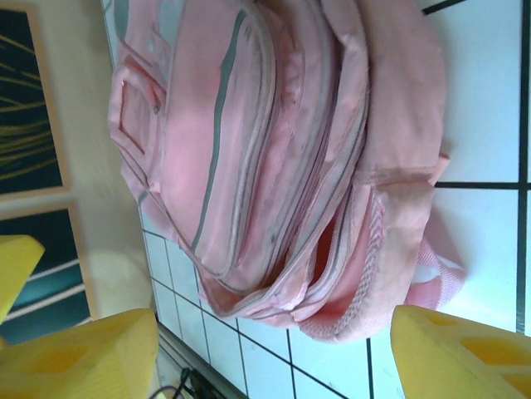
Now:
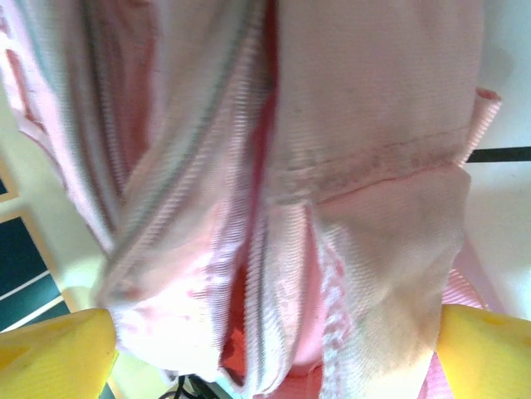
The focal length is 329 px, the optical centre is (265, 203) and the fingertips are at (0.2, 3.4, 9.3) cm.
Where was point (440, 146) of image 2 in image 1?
[423, 173]
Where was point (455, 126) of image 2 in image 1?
[428, 166]
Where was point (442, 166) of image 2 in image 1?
[423, 182]
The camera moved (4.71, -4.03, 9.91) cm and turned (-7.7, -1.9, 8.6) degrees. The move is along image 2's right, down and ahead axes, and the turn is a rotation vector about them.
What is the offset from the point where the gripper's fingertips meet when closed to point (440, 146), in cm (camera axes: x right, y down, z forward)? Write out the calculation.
Match in image 1: (423, 173)
Lens distortion: small
Without the rotation = (423, 173) rotated by (7.7, 1.9, -8.6) degrees = (431, 101)
Parallax in y = 101 − 146 = -45 px
Pixels from centre = 101 − 203 = -102 px
Depth = (focal length × move down − pixels from centre × move ahead) / parallax = (329 × (-4.03) − (-102) × 9.91) / (-45) = (-1325.87 − (-1010.82)) / (-45) = -315.05 / (-45) = 7.0 cm
Right of the camera = (x − centre x) × depth / focal length = (440 − 265) × 7.0 / 329 = 3.7 cm
Down from the camera = (y − centre y) × depth / focal length = (146 − 203) × 7.0 / 329 = -1.2 cm
Offset = (right, down, depth) − fingertips = (3.7, -1.2, 7.0) − (0.2, 3.4, 9.3) = (3.5, -4.6, -2.3) cm
Between the fingers? no
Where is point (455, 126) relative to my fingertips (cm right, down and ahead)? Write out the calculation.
Match in image 1: (428, 166)
Lens distortion: small
Without the rotation = (428, 166) rotated by (7.7, 1.9, -8.6) degrees = (436, 93)
Parallax in y = 93 − 126 = -33 px
Pixels from centre = 93 − 203 = -110 px
Depth = (focal length × move down − pixels from centre × move ahead) / parallax = (329 × (-4.03) − (-110) × 9.91) / (-33) = (-1325.87 − (-1090.1)) / (-33) = -235.77 / (-33) = 7.1 cm
Right of the camera = (x − centre x) × depth / focal length = (455 − 265) × 7.1 / 329 = 4.1 cm
Down from the camera = (y − centre y) × depth / focal length = (126 − 203) × 7.1 / 329 = -1.7 cm
Offset = (right, down, depth) − fingertips = (4.1, -1.7, 7.1) − (0.2, 3.4, 9.3) = (3.9, -5.1, -2.2) cm
Between the fingers? no
